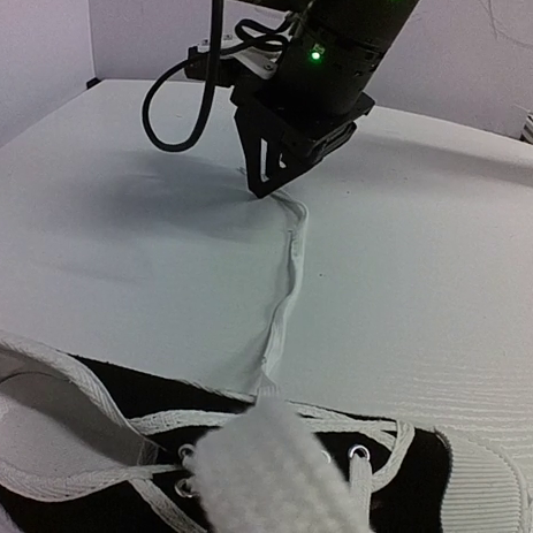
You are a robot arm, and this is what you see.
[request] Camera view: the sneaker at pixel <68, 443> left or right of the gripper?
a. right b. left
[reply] b.
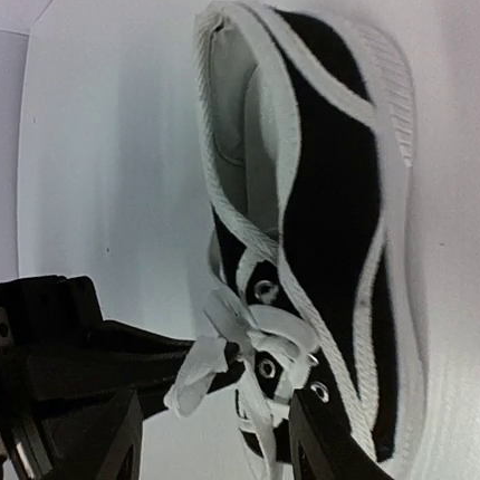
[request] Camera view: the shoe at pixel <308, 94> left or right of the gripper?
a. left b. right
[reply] b.
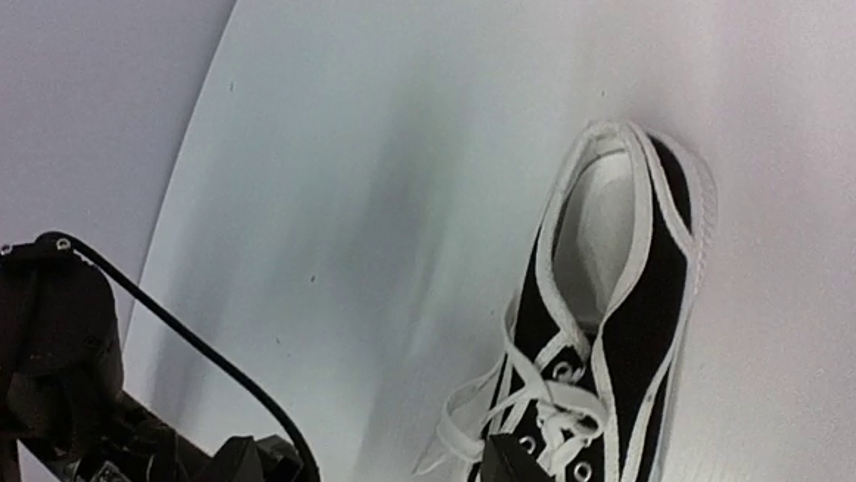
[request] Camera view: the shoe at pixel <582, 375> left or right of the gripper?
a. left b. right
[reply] b.
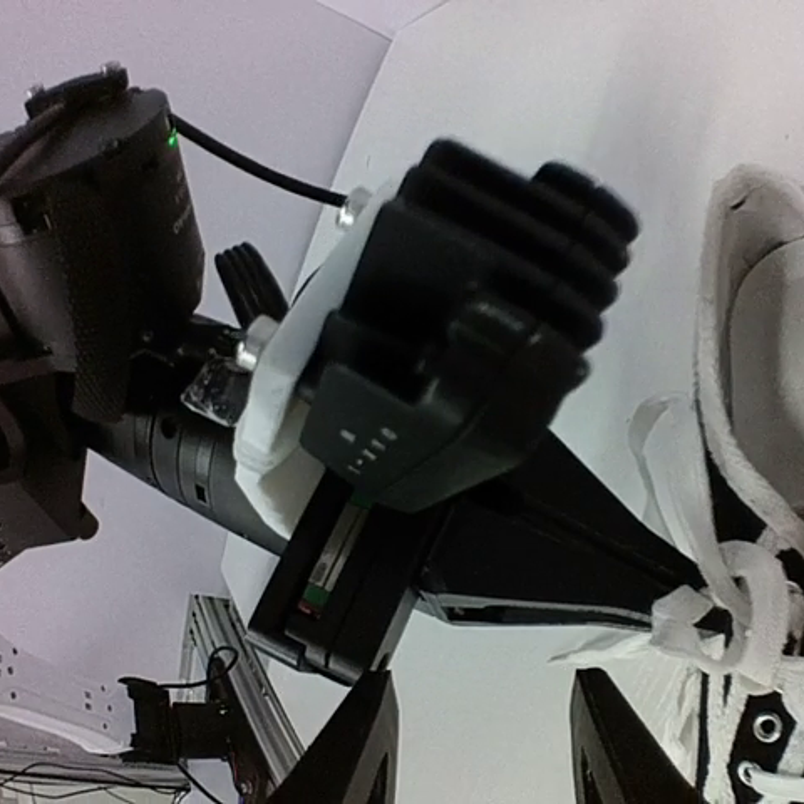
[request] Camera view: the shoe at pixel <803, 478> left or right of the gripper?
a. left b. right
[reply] b.
